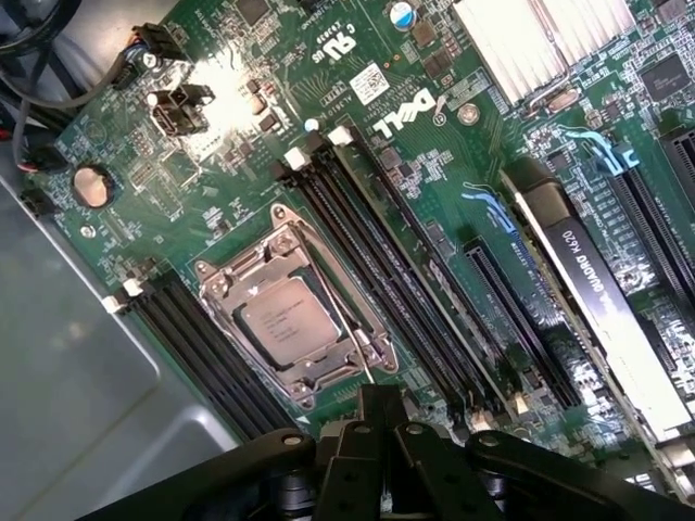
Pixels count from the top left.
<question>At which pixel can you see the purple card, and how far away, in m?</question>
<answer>not in frame</answer>
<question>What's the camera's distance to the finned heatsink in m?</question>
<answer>0.146</answer>
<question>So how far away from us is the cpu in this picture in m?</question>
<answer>0.214</answer>
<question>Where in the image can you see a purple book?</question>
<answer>no purple book in view</answer>
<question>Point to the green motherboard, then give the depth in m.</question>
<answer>(272, 119), 0.186 m</answer>
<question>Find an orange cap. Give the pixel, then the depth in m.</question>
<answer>no orange cap in this image</answer>
